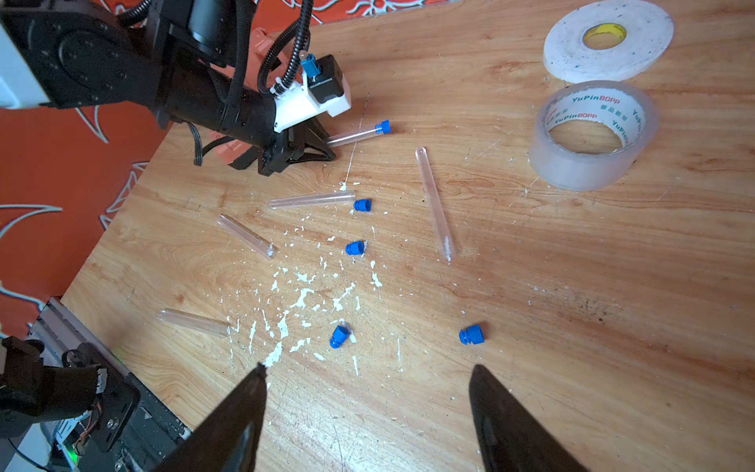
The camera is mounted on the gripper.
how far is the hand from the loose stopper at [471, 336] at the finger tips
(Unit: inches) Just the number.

7.4

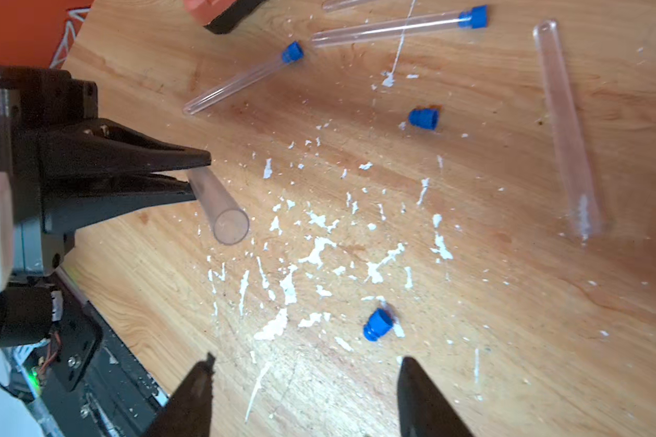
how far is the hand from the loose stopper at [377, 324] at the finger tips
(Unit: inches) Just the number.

7.1

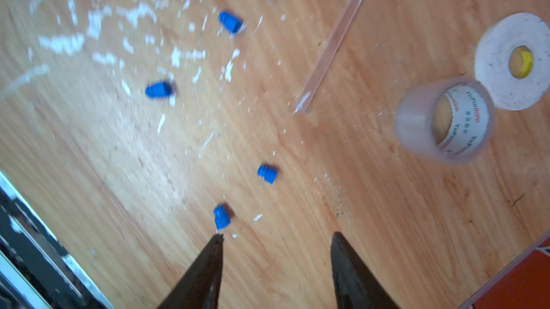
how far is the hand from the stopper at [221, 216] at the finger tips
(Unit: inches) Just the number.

6.4

